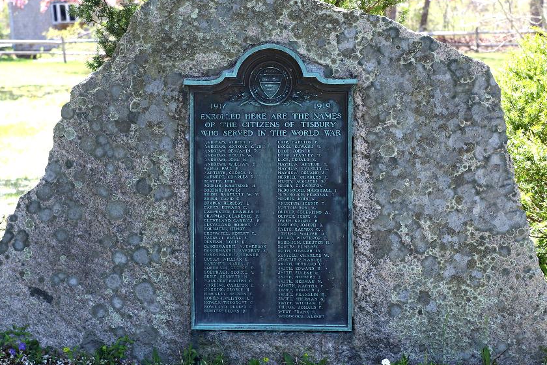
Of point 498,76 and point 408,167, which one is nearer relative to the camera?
point 408,167

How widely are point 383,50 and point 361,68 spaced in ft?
0.57

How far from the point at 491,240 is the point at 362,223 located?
82 cm

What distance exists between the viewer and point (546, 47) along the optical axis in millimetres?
6221

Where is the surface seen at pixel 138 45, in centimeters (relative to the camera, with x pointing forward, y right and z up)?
(424, -85, 86)

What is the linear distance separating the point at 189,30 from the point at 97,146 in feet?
3.12

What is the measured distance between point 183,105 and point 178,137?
200 mm

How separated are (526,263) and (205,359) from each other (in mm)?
2159

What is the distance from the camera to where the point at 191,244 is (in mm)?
4312

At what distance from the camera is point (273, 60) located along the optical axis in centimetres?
413

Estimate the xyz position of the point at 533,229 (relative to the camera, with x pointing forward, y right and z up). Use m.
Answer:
(5.27, 2.05, -0.37)

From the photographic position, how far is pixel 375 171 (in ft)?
13.8

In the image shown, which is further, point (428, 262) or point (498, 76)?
point (498, 76)

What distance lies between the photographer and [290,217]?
429 centimetres

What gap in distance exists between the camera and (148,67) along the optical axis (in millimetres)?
4242

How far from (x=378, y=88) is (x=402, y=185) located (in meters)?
0.62

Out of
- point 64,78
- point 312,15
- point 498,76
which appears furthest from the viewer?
point 64,78

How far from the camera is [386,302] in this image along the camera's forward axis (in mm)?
4322

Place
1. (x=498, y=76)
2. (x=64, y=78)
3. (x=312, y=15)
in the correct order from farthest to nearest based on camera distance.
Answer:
1. (x=64, y=78)
2. (x=498, y=76)
3. (x=312, y=15)

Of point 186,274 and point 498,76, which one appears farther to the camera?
point 498,76

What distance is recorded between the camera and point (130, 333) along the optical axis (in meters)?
4.47

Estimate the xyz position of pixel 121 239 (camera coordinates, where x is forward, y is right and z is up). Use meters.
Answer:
(4.39, -0.99, -0.37)

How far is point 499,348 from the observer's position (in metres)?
4.36
